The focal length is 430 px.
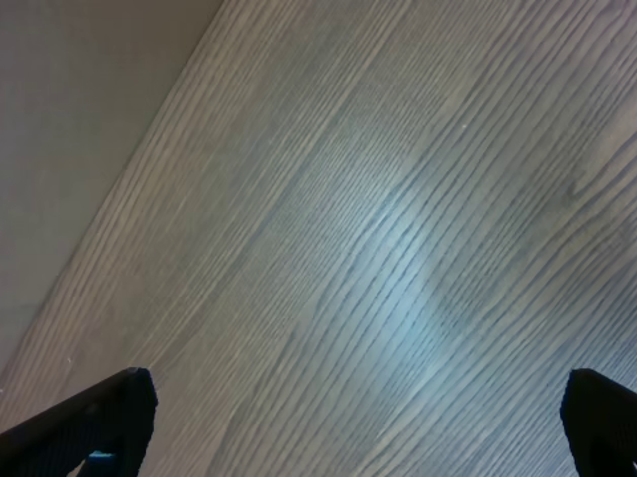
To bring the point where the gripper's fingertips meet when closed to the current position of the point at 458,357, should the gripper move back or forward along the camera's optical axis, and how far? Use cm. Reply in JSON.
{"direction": "forward", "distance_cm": 26.6}

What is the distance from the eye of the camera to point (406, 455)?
375 mm

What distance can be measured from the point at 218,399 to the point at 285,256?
0.16 meters

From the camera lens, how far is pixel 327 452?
400 mm

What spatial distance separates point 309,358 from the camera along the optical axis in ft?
1.33

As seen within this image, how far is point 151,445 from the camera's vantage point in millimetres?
462

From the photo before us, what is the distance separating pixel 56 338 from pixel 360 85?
430mm

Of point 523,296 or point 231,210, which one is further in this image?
point 231,210

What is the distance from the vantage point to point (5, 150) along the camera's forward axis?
1.193 feet

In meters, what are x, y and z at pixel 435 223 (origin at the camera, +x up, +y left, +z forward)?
(0.013, -0.102, 0.367)

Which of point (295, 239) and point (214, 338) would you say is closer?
point (295, 239)

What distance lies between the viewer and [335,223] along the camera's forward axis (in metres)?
0.40

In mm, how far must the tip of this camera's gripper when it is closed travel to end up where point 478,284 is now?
290

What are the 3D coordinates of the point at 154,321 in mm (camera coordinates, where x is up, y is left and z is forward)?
(-86, 169, 460)

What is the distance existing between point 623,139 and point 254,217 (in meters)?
0.32

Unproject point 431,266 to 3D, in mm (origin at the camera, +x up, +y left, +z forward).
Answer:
(-25, -99, 368)

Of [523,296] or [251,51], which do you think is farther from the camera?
[251,51]

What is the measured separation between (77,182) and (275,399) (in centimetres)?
28.7

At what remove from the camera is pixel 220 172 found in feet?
1.42

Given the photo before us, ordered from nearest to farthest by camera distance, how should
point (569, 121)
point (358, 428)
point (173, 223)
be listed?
1. point (569, 121)
2. point (358, 428)
3. point (173, 223)

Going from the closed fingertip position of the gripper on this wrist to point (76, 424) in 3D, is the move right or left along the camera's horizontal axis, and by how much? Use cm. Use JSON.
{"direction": "left", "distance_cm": 4.7}

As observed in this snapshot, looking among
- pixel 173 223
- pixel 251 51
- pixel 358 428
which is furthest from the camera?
pixel 173 223

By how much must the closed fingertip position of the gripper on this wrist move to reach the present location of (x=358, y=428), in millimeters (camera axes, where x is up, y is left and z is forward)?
(-139, -30, 295)

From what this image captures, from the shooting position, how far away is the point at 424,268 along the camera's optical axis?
0.37 m

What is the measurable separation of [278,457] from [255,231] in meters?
0.22

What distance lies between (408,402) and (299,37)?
13.79 inches

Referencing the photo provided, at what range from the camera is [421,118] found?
0.37 meters
